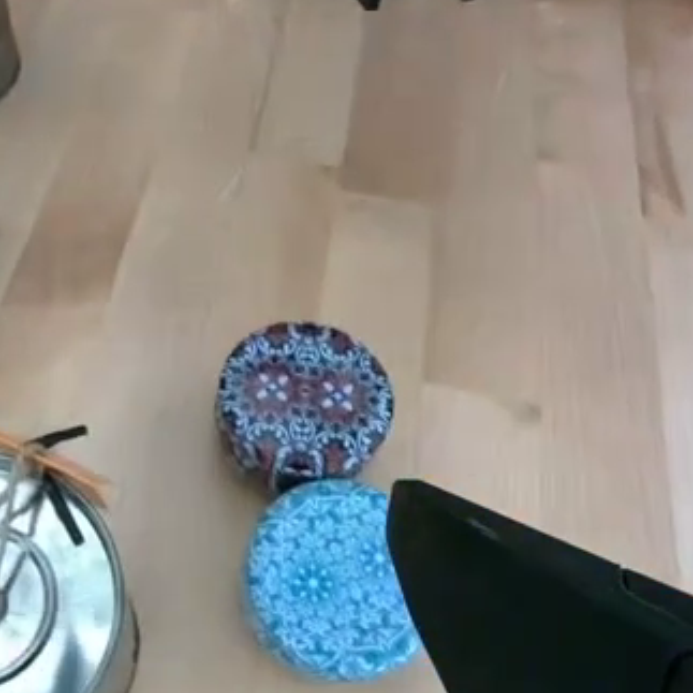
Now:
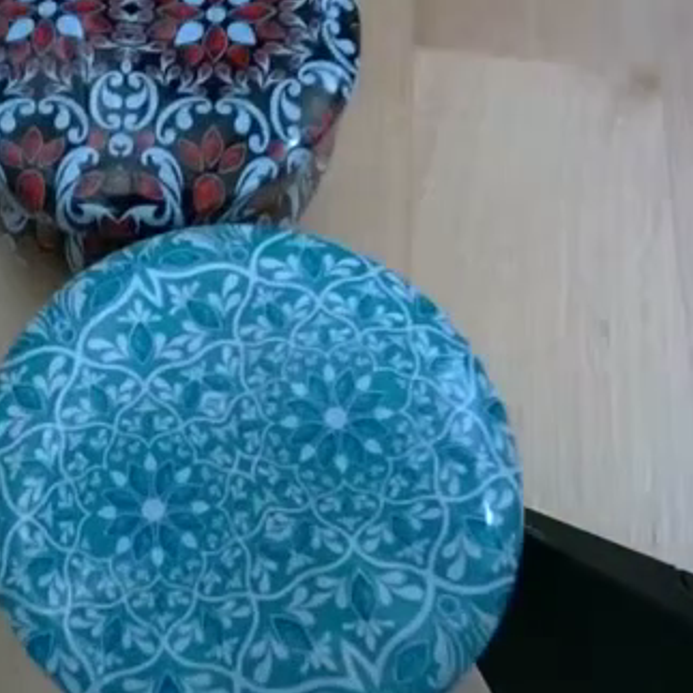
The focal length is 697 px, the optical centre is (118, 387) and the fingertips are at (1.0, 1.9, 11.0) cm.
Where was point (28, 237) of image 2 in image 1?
[253, 470]
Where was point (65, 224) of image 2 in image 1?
[275, 471]
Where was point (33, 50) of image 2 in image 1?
[266, 403]
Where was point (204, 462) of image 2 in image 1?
[331, 568]
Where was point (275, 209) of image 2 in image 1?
[356, 473]
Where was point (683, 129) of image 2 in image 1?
[551, 439]
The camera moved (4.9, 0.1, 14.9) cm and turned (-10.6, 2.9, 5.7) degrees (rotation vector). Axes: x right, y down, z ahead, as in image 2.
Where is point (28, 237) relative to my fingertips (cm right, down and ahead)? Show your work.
Same point in image 1: (253, 470)
Lens distortion: small
Without the rotation = (253, 470) rotated by (10.6, -2.9, -5.7) degrees = (217, 329)
Parallax in x = 217 − 28 = 189 px
Pixels from centre = 217 − 118 = 99 px
Depth = (focal length × move right − pixels from centre × move ahead) / parallax = (697 × 4.9 − 99 × 14.9) / 189 = (3415.3 − 1475.1) / 189 = 1940.2 / 189 = 10.3 cm
Right of the camera = (x − centre x) × depth / focal length = (28 − 118) × 10.3 / 697 = -1.3 cm
Down from the camera = (y − centre y) × depth / focal length = (237 − 387) × 10.3 / 697 = -2.2 cm
From the fingertips = (right, down, depth) − fingertips = (-1.3, -2.2, 10.3) − (1.0, 1.9, 11.0) = (-2.3, -4.1, -0.7) cm
Between the fingers? no
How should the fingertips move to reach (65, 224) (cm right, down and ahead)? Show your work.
Same point in image 1: (275, 471)
Lens distortion: small
Without the rotation = (275, 471) rotated by (10.6, -2.9, -5.7) degrees = (239, 328)
Parallax in x = 239 − 65 = 174 px
Pixels from centre = 239 − 118 = 121 px
Depth = (focal length × move right − pixels from centre × move ahead) / parallax = (697 × 4.9 − 121 × 14.9) / 174 = (3415.3 − 1802.9) / 174 = 1612.4 / 174 = 9.3 cm
Right of the camera = (x − centre x) × depth / focal length = (65 − 118) × 9.3 / 697 = -0.7 cm
Down from the camera = (y − centre y) × depth / focal length = (224 − 387) × 9.3 / 697 = -2.2 cm
From the fingertips = (right, down, depth) − fingertips = (-0.7, -2.2, 9.3) − (1.0, 1.9, 11.0) = (-1.7, -4.1, -1.7) cm
Between the fingers? no
